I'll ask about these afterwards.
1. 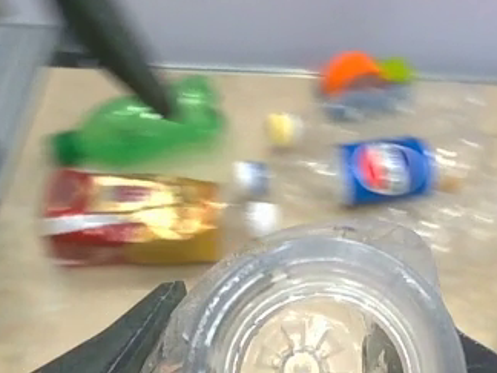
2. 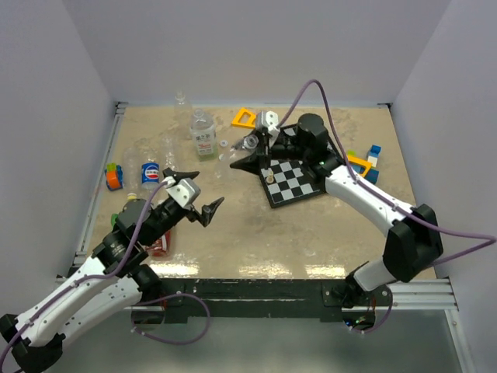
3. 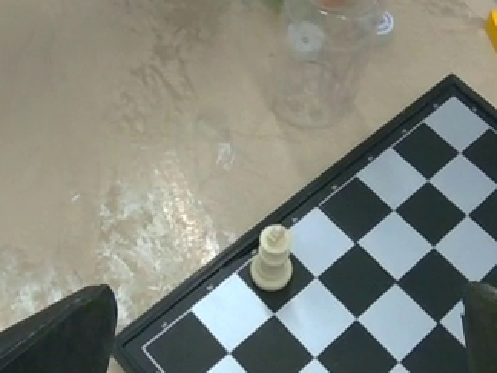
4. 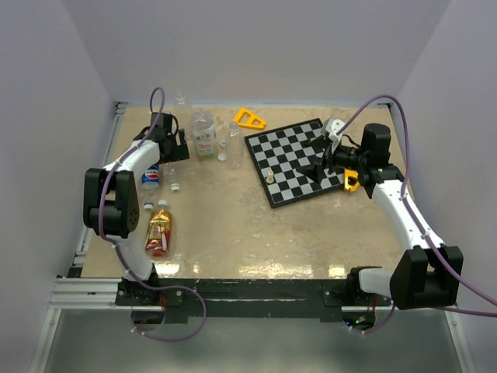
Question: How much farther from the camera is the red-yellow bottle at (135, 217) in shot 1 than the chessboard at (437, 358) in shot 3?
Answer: 135 mm

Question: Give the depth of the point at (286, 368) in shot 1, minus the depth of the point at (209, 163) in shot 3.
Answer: -353 mm

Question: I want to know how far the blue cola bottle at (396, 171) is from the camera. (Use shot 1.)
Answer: approximately 522 mm

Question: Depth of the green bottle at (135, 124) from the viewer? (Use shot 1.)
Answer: approximately 563 mm

